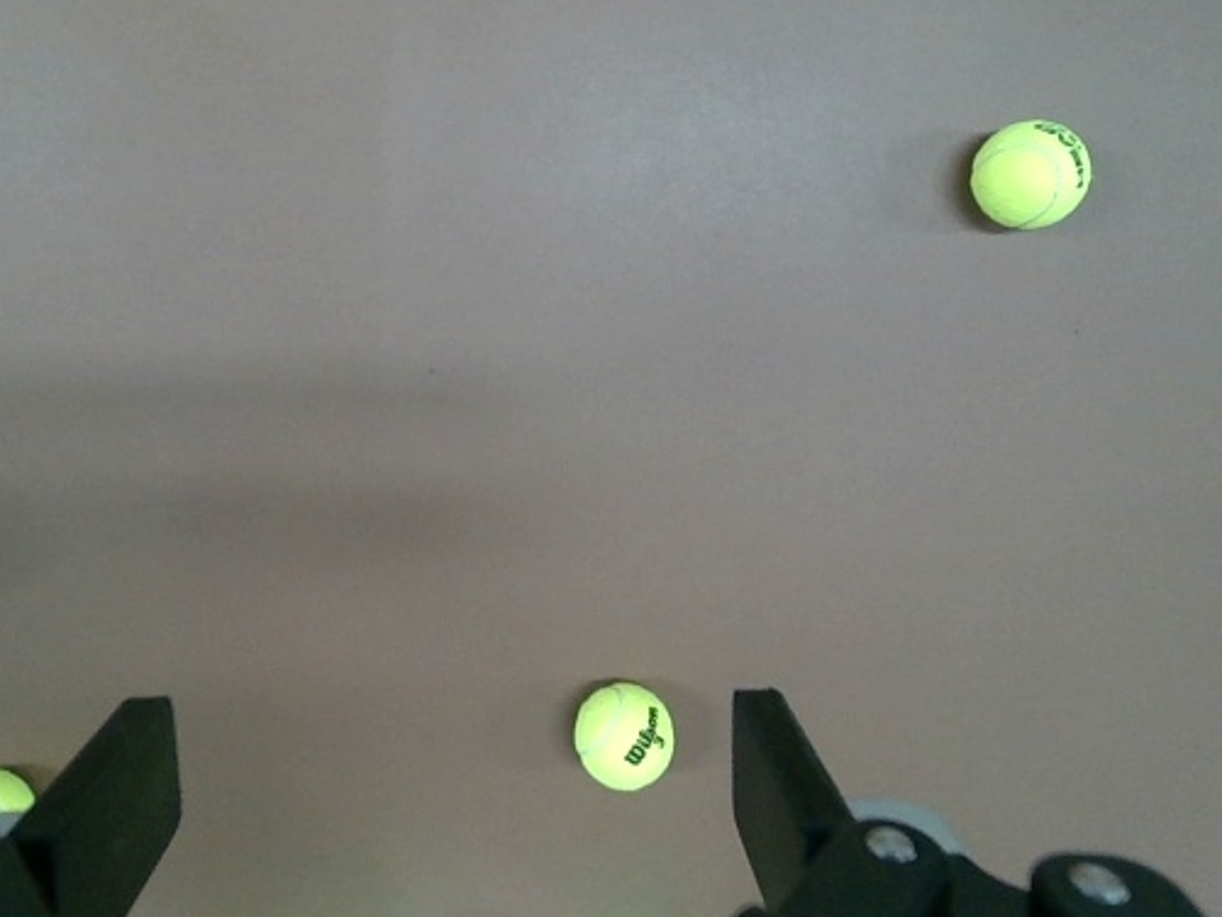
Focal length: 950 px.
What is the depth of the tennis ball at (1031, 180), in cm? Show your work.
True size ~ 6.5 cm
Endpoints: (1031, 120), (1031, 228)
Size in the image = 228 - 120 = 108 px
Depth = focal length * true size / size in the image = 950 * 6.5 / 108 = 57.2 cm
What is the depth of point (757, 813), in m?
0.146
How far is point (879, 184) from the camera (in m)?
0.626
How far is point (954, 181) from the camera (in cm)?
62.4
